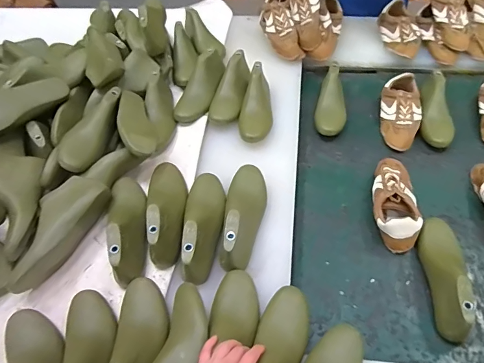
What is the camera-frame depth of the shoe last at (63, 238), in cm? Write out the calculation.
Edges: (94, 179), (10, 292)
Real size across the line of sight ~ 27.1 cm
Apparent size = sqrt((94 - 10)**2 + (292 - 179)**2) = 141 px
Focal length ~ 370 px
Distance from the camera = focal length * real size / apparent size = 370 * 27.1 / 141 = 71.1 cm
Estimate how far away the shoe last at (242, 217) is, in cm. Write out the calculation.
Edges: (251, 164), (237, 269)
Real size across the line of sight ~ 20.7 cm
Apparent size = sqrt((251 - 237)**2 + (269 - 164)**2) = 106 px
Distance from the camera = focal length * real size / apparent size = 370 * 20.7 / 106 = 72.3 cm
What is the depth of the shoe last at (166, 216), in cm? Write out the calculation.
Edges: (171, 163), (157, 267)
Real size across the line of sight ~ 21.0 cm
Apparent size = sqrt((171 - 157)**2 + (267 - 163)**2) = 105 px
Distance from the camera = focal length * real size / apparent size = 370 * 21.0 / 105 = 74.0 cm
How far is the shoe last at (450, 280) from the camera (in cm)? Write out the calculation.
Edges: (431, 217), (462, 343)
Real size across the line of sight ~ 24.3 cm
Apparent size = sqrt((462 - 431)**2 + (343 - 217)**2) = 130 px
Distance from the camera = focal length * real size / apparent size = 370 * 24.3 / 130 = 69.2 cm
